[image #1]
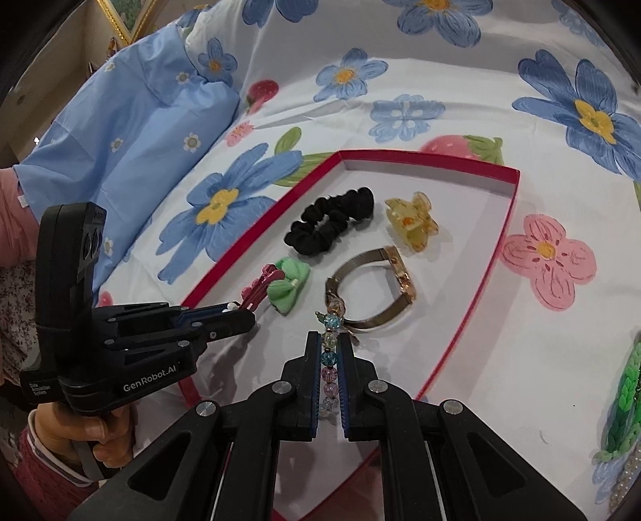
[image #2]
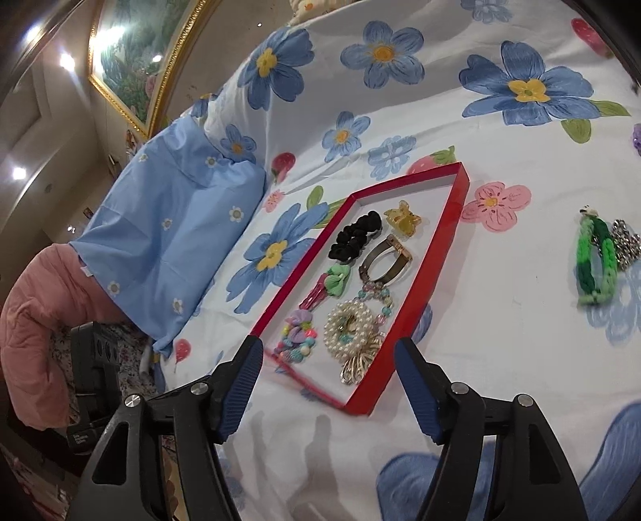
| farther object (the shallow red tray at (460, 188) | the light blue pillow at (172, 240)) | light blue pillow |
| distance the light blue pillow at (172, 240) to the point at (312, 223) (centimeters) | 53 |
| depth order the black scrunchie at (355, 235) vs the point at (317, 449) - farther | black scrunchie at (355, 235) |
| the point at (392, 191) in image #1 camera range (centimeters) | 22 |
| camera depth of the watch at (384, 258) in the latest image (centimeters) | 27 |
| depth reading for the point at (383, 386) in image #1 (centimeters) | 8 |
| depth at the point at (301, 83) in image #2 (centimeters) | 45 |
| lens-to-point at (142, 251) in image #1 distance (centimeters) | 38 |
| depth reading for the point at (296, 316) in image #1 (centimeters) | 18 |
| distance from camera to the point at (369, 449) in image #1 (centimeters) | 10 |
